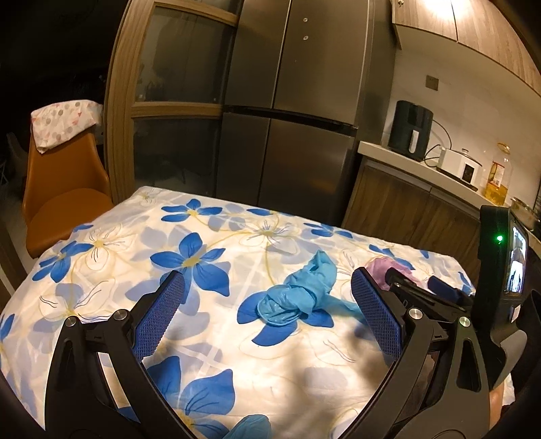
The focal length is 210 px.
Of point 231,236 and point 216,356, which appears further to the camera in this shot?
point 231,236

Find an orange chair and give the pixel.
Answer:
[61, 189]

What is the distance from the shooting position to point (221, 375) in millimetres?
116

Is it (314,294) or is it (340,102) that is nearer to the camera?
(314,294)

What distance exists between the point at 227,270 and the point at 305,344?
11.8 cm

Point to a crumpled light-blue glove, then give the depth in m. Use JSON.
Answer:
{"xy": [299, 292], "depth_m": 0.179}

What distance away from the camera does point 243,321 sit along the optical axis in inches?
6.55

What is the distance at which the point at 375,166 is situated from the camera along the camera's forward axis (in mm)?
722

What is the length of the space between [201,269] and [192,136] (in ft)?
3.249

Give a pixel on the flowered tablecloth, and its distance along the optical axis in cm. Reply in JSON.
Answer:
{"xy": [142, 257], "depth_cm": 20.5}

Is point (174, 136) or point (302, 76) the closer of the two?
point (302, 76)

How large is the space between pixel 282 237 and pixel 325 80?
63.6 centimetres

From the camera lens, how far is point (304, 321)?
0.580 feet

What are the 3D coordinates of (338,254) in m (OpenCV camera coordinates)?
(0.102, 0.058, 0.284)

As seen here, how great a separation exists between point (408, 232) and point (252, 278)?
75.4cm

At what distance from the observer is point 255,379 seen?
11.8 cm

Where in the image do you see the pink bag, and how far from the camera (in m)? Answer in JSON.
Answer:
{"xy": [384, 267], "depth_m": 0.203}

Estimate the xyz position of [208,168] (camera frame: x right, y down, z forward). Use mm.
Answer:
(-364, -283, 1193)

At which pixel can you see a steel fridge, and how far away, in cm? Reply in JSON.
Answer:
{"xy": [291, 111], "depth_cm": 74.3}

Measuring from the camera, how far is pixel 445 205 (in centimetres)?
56.6

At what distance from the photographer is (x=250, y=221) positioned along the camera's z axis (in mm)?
336

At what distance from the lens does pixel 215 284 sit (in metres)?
0.200
